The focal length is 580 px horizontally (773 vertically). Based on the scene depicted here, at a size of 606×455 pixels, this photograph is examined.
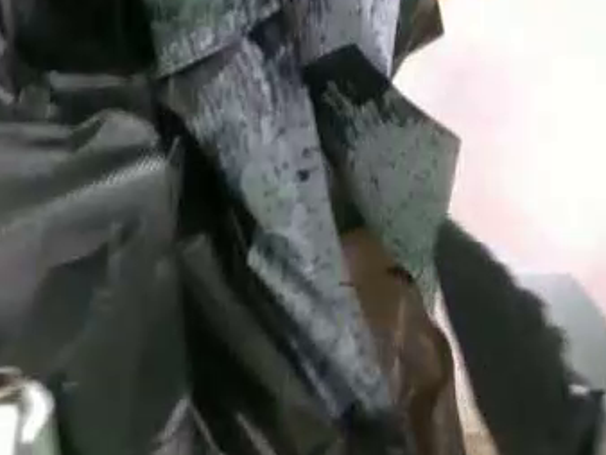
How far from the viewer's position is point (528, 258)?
2.189ft

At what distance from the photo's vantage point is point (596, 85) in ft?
1.954

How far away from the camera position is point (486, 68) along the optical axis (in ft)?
2.051

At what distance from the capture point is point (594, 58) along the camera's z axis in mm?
589

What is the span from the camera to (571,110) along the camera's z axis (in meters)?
0.609
